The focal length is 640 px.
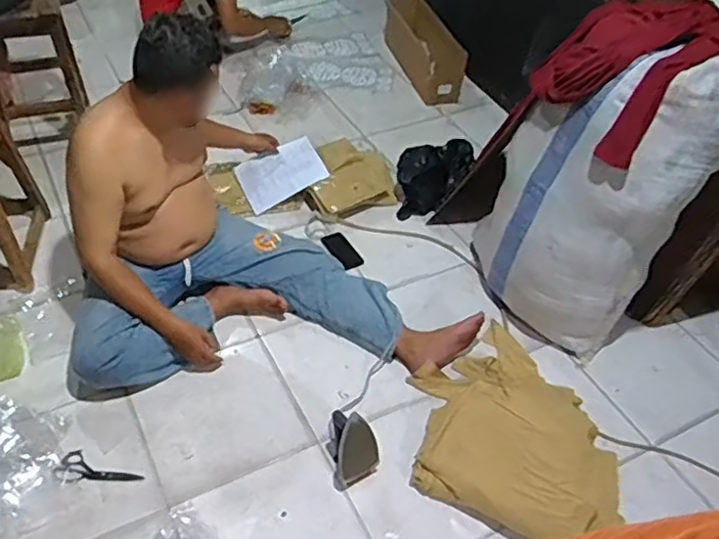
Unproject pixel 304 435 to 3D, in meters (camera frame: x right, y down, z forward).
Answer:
(-0.145, 0.436, 1.651)

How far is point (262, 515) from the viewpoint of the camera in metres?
1.50

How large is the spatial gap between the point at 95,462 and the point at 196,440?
0.25 metres

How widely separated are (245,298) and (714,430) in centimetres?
137.6

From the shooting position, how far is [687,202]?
1.59m

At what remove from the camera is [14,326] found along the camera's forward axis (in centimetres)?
178.4

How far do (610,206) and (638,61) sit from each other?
1.107ft

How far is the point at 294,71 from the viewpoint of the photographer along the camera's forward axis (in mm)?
2759

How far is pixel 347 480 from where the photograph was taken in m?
1.54

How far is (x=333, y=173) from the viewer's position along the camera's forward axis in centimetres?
231.3

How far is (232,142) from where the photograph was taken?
7.473 feet

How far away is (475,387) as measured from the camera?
1.62 meters

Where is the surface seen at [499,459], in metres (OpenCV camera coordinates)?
(0.329, 0.450, 1.500)

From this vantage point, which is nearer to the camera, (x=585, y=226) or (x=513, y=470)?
(x=513, y=470)

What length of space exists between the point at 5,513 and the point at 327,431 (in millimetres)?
780

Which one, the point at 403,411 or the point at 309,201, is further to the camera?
the point at 309,201

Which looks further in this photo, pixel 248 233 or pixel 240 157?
pixel 240 157

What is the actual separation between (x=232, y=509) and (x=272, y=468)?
0.468 ft

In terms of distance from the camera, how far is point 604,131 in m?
1.55

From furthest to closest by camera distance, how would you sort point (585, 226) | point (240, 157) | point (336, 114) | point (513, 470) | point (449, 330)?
point (336, 114), point (240, 157), point (449, 330), point (585, 226), point (513, 470)

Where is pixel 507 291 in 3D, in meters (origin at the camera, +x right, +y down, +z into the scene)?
(0.424, 0.068, 1.861)

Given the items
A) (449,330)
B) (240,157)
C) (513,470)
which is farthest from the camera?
(240,157)

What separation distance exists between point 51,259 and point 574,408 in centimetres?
165.1
